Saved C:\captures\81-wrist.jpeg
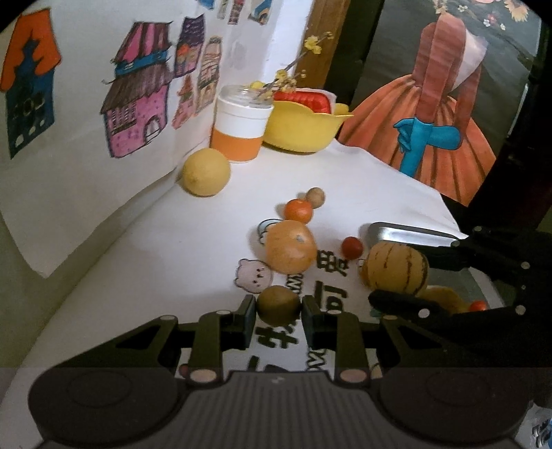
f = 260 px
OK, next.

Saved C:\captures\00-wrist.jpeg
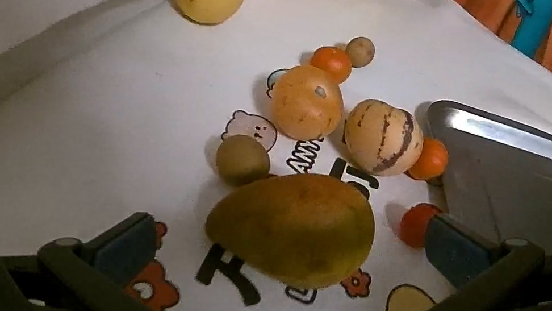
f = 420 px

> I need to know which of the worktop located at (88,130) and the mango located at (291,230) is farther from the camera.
The worktop.
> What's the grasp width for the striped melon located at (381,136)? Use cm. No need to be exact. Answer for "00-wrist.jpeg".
5 centimeters.
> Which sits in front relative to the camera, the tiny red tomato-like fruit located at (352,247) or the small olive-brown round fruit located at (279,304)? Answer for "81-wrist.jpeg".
The small olive-brown round fruit.
